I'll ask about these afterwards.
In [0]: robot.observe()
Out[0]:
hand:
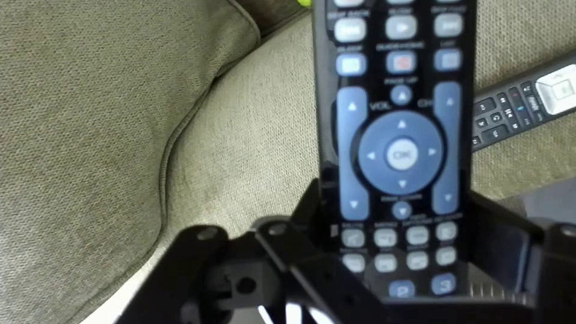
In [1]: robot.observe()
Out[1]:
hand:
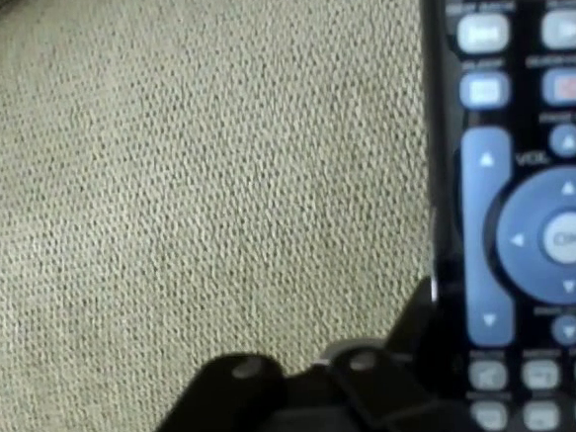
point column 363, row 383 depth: 0.116 meters
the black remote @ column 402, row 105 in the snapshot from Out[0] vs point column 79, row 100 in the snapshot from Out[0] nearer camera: the black remote @ column 402, row 105 in the snapshot from Out[0]
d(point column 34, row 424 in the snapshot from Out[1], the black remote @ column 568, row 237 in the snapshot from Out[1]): 0.266 meters
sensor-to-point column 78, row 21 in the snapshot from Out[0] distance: 0.456 meters
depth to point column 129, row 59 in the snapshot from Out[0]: 0.490 meters
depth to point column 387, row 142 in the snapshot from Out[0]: 0.140 meters
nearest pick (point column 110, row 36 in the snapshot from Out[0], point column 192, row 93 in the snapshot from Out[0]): point column 110, row 36 in the snapshot from Out[0]
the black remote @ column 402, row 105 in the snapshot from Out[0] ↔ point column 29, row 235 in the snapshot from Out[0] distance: 0.436 meters
